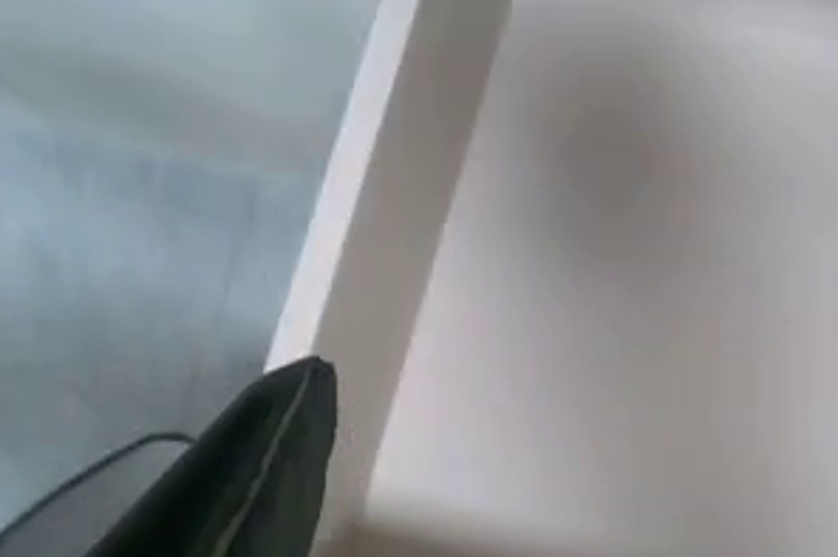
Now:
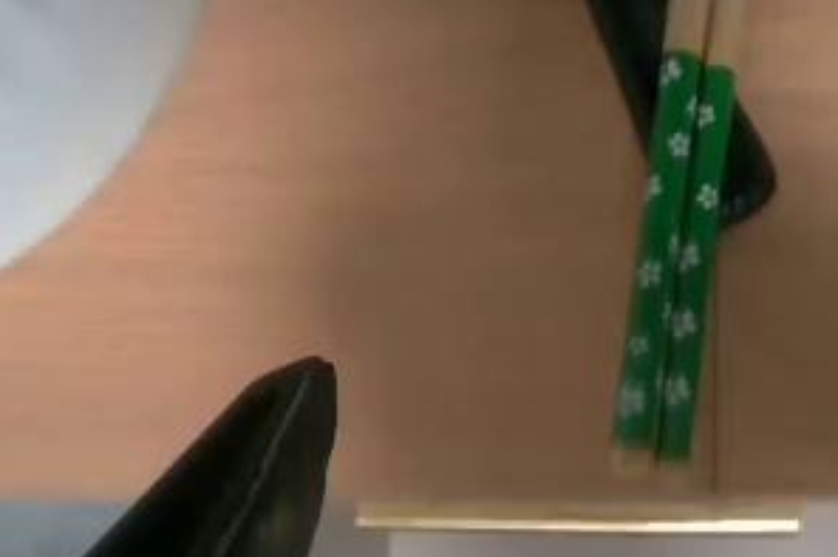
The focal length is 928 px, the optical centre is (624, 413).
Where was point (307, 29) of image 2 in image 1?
out of view
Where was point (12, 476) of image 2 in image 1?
out of view
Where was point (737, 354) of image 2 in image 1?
out of view
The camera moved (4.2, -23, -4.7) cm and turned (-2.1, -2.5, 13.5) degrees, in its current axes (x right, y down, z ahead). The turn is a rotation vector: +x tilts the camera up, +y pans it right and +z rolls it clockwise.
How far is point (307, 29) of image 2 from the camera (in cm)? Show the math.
Match in image 1: out of view, so can't triangulate
Depth ≈ 20.1 cm
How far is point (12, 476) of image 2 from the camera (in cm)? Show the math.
Match in image 1: out of view, so can't triangulate
Depth ≈ 19.2 cm
